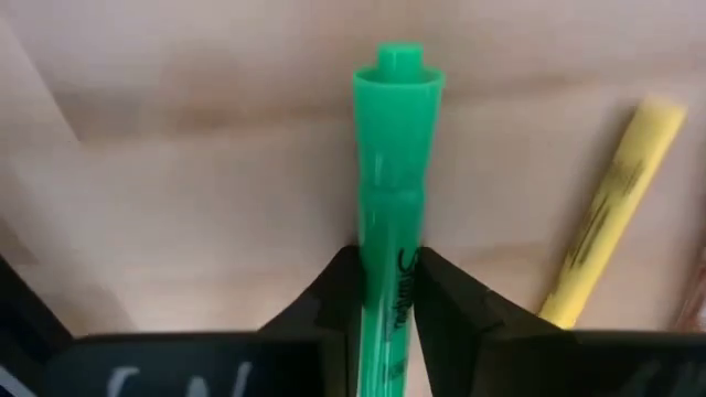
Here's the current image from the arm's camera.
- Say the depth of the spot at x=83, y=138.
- 3.4 in
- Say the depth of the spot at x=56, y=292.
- 4.4 in
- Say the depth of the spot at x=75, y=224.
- 3.9 in
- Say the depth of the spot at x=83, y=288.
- 4.4 in
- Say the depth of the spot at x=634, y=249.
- 3.8 in
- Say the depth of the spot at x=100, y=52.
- 3.0 in
